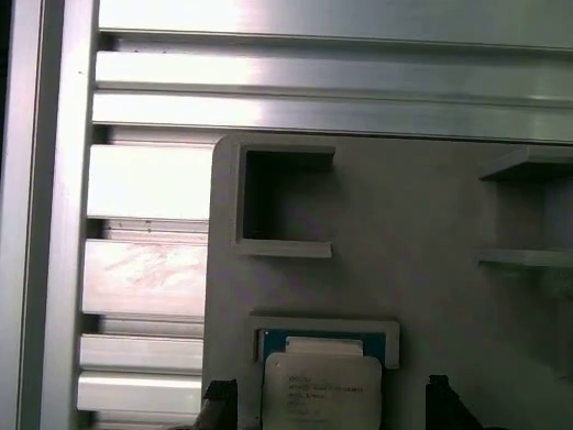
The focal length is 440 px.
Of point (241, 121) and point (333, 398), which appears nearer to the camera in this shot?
point (333, 398)

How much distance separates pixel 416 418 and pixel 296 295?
0.069 meters

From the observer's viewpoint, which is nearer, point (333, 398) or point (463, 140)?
point (333, 398)

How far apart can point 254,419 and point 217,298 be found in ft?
0.158

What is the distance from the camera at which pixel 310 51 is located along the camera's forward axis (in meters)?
0.187

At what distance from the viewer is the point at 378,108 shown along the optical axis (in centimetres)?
18.3

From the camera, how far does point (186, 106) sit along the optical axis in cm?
18.7

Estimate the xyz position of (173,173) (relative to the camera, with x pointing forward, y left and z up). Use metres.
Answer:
(0.186, 0.048, 0.018)

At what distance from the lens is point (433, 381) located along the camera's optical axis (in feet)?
0.465

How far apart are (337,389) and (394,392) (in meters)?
0.029

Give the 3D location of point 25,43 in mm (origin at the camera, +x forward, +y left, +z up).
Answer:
(189, 111, 73)

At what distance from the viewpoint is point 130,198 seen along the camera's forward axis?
18.7 centimetres

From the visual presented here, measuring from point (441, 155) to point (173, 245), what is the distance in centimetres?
11.7

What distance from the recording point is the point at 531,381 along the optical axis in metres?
0.169

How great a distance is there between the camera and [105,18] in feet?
0.624

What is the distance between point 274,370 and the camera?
15.9cm

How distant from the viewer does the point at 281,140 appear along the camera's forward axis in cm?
18.3

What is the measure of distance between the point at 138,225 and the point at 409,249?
0.114m

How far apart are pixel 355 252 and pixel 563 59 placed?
0.399ft

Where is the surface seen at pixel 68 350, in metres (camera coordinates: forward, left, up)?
(0.184, 0.091, -0.057)
